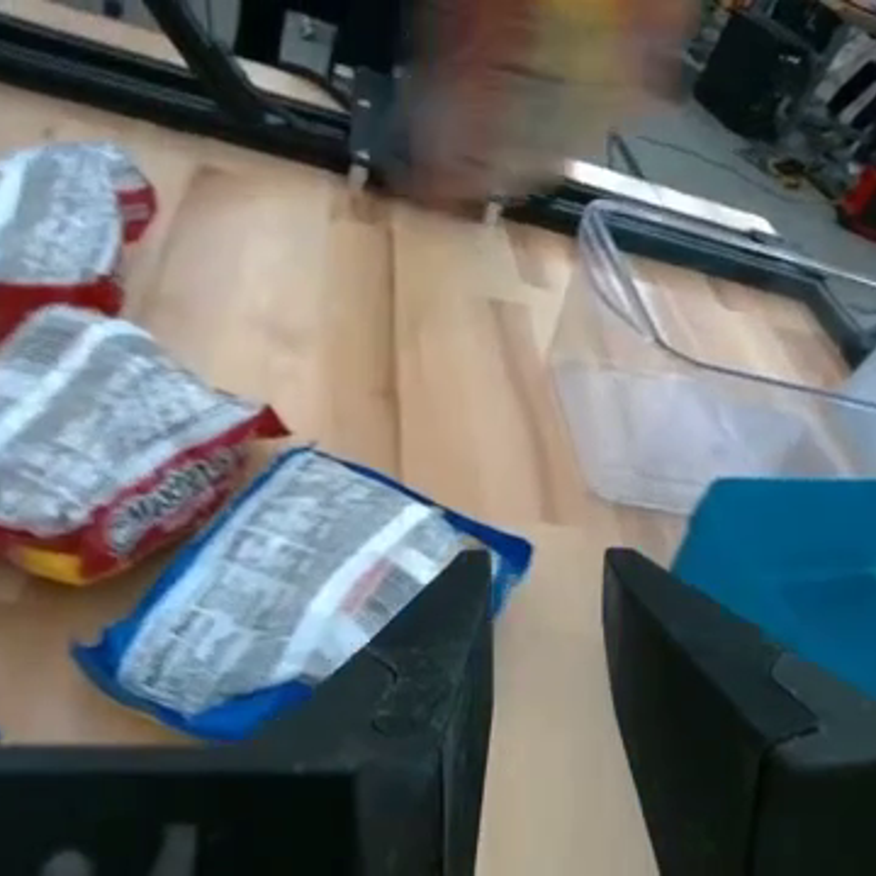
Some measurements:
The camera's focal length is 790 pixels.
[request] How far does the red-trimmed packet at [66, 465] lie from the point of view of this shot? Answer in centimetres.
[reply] 25.7 cm.
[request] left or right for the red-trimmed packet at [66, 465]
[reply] Left.
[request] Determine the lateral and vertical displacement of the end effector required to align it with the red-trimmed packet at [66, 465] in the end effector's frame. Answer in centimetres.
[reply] Left: 14.7 cm, down: 4.2 cm.
